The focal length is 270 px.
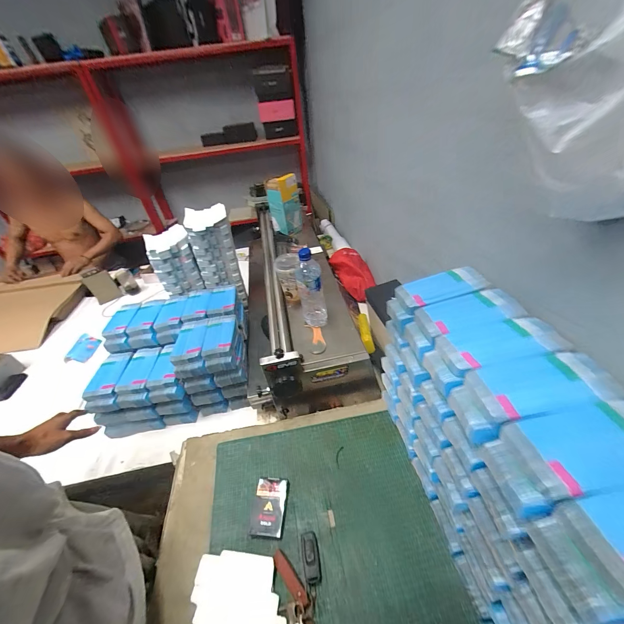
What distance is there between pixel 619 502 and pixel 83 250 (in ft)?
6.670

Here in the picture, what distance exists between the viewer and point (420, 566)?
18.38 inches

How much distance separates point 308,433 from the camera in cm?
65.9

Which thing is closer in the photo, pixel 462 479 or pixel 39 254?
pixel 462 479

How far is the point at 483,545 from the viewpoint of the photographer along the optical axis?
14.36 inches

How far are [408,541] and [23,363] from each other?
138.1cm

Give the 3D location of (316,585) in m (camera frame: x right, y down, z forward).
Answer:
(0.008, 0.467, 0.461)

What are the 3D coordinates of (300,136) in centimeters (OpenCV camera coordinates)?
(-7.6, -115.6, 177.8)

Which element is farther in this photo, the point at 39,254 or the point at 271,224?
the point at 39,254

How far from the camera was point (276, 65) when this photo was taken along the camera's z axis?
149.2cm

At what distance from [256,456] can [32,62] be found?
7.569 ft

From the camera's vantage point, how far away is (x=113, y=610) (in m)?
0.356

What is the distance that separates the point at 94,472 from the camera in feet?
2.347

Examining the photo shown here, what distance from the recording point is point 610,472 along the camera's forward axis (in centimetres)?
24.9

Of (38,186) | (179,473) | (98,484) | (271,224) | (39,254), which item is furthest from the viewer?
(39,254)

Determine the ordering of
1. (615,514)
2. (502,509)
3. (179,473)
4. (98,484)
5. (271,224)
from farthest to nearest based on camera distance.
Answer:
(271,224)
(98,484)
(179,473)
(502,509)
(615,514)

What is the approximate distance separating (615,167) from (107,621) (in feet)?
2.399

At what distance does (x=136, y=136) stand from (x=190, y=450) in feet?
6.327

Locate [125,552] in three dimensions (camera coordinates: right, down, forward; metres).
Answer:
(-0.302, 0.390, 0.437)

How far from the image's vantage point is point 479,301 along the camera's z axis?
430mm

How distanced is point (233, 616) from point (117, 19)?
7.550ft

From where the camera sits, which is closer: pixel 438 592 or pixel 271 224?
pixel 438 592

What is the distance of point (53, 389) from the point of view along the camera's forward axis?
1026 mm
